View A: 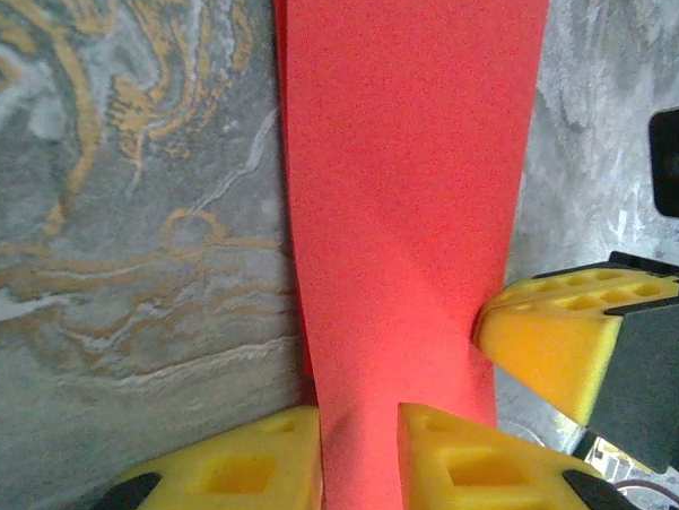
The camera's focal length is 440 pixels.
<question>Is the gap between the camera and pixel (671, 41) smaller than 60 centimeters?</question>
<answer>Yes.</answer>
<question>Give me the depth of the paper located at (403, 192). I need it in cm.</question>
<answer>10.0 centimeters.</answer>
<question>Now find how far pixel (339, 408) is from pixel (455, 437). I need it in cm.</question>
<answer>3.4 centimeters.</answer>
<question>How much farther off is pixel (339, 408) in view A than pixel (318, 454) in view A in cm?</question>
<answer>2.5 centimeters.</answer>
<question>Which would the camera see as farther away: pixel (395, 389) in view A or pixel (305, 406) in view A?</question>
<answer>Pixel (395, 389) in view A.</answer>
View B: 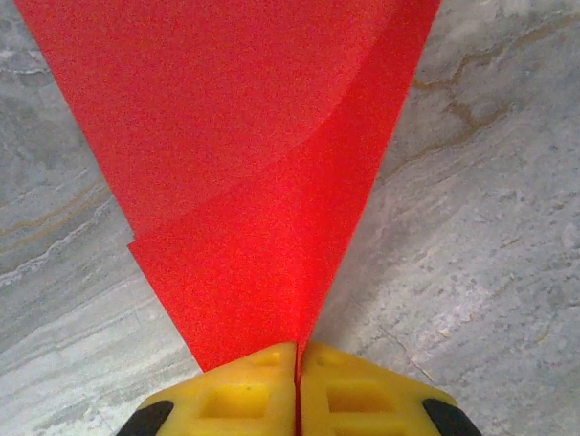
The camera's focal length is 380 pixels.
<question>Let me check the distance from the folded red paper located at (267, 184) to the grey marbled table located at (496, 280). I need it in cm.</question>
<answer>6.6 centimeters.</answer>
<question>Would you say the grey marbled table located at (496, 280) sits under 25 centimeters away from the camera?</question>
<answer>Yes.</answer>
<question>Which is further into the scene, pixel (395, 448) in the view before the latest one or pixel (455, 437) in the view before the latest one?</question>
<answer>Pixel (395, 448) in the view before the latest one.</answer>
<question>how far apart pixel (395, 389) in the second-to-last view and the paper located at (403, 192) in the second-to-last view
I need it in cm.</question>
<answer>5.3 centimeters.</answer>
